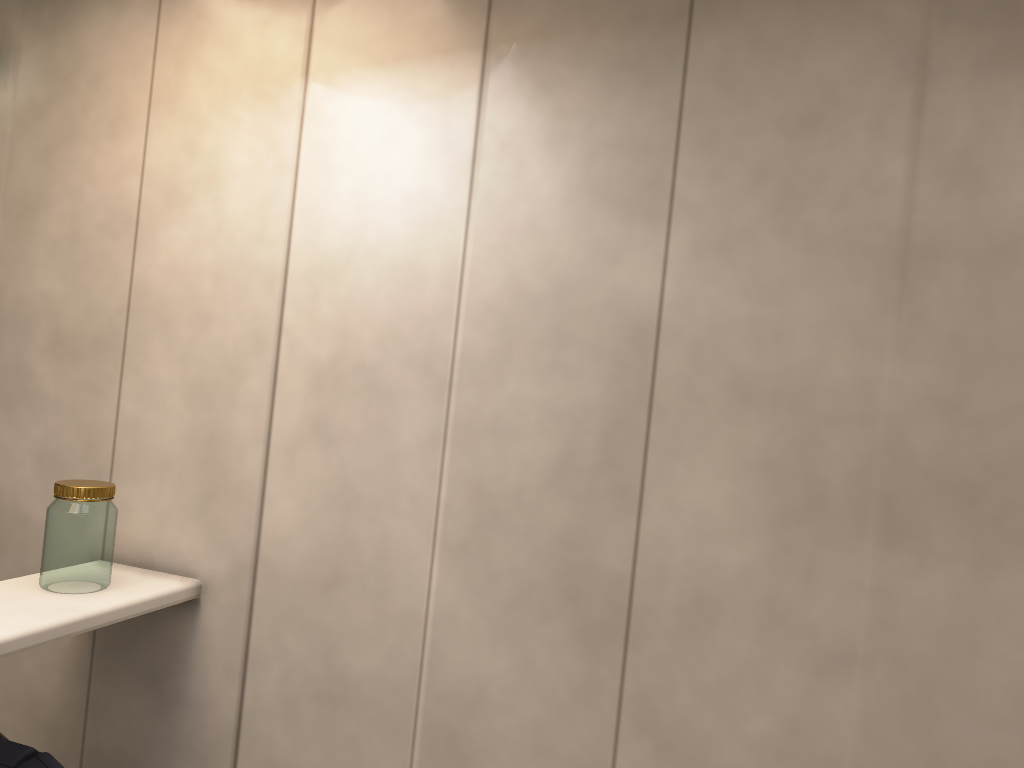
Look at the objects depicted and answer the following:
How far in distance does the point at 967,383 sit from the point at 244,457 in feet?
2.880

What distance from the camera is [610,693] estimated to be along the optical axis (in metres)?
1.009

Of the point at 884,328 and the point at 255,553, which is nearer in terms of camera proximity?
the point at 884,328

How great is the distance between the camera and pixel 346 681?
1.111 metres

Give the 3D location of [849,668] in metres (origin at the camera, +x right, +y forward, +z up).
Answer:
(0.361, 0.933, -0.304)

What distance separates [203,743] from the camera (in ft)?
3.845

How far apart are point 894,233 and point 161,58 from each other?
997mm

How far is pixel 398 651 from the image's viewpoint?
1091 millimetres

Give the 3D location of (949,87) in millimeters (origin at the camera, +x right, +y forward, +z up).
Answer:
(463, 922, 314)

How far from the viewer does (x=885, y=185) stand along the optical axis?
938 mm

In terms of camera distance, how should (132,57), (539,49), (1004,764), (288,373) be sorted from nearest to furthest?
1. (1004,764)
2. (539,49)
3. (288,373)
4. (132,57)

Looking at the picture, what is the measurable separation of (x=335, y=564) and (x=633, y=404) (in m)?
0.437

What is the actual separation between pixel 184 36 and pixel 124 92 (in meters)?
0.122

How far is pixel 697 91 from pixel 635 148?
0.093 metres

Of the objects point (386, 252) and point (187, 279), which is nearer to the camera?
point (386, 252)

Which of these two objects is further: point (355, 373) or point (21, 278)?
point (21, 278)

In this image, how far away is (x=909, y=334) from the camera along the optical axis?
0.926m

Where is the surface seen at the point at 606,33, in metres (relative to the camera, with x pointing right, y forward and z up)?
(0.112, 1.037, 0.417)

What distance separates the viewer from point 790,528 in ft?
3.135

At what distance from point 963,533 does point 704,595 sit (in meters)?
0.276

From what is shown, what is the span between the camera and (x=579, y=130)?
1.043m

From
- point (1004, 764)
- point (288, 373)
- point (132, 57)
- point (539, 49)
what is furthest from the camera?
point (132, 57)

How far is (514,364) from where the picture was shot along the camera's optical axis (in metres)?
1.057
